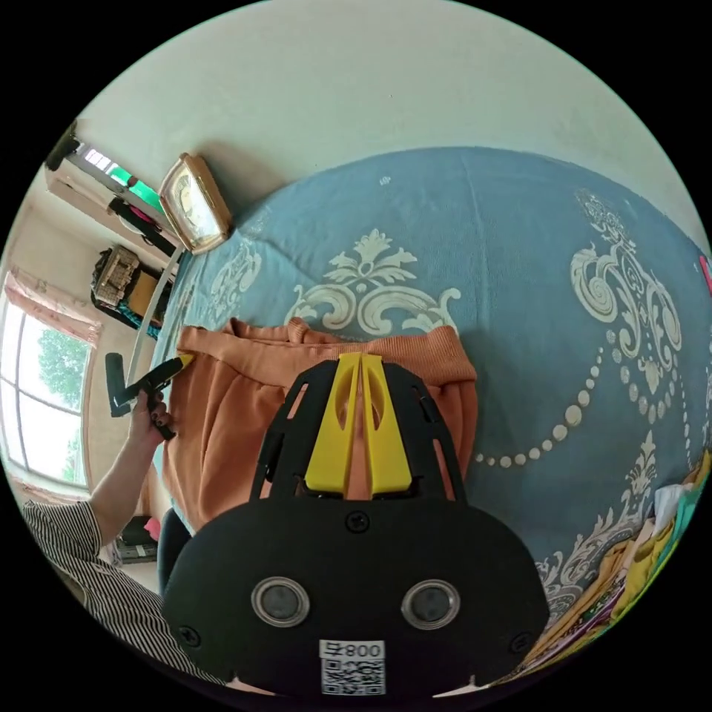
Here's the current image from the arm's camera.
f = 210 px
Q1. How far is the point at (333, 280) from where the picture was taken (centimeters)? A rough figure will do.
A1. 27 cm.

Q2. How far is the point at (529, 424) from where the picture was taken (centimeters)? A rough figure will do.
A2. 14 cm.

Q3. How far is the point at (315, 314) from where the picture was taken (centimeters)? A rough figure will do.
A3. 27 cm.

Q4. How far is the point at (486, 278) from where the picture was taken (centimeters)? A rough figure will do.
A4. 19 cm.

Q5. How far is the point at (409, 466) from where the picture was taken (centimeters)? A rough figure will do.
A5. 6 cm.

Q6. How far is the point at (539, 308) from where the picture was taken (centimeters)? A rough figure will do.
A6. 16 cm.

